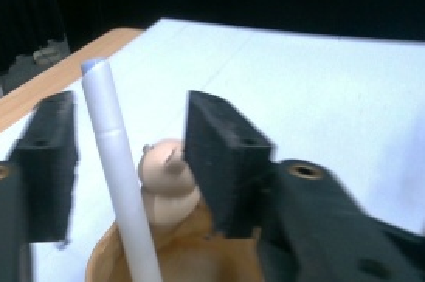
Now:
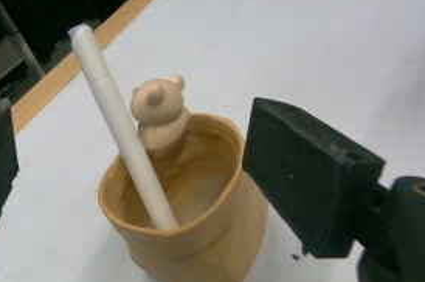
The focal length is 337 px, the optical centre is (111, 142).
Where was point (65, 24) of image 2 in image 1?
[31, 39]
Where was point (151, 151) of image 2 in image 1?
[155, 225]
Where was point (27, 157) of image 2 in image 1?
out of view
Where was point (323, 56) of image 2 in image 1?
[310, 132]
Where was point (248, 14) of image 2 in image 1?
[234, 73]
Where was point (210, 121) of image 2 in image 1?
hidden
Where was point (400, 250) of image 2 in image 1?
on the gripper
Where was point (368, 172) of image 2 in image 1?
on the gripper
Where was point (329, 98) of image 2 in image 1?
hidden
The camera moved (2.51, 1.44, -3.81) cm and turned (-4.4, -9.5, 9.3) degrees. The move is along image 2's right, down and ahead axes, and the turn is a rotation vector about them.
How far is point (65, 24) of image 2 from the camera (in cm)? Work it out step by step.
In image 1: (31, 39)
Lens distortion: small
With the camera's turn undone = (31, 39) rotated by (4.4, 9.5, -9.3) degrees = (69, 23)
Parallax in x = 69 - 65 = 4 px, too small to triangulate
Estimated depth ≈ 223.0 cm
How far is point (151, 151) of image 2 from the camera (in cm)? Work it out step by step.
In image 1: (155, 225)
Lens distortion: small
With the camera's turn undone = (155, 225) rotated by (4.4, 9.5, -9.3) degrees = (224, 188)
Parallax in x = 224 - 151 = 73 px
Pixels from centre = 224 - 111 = 113 px
Depth = (focal length × move right - pixels from centre × move ahead) / parallax = (337 × 2.51 - 113 × (-3.81)) / 73 = (845.87 - (-430.53)) / 73 = 1276.4 / 73 = 17.5 cm
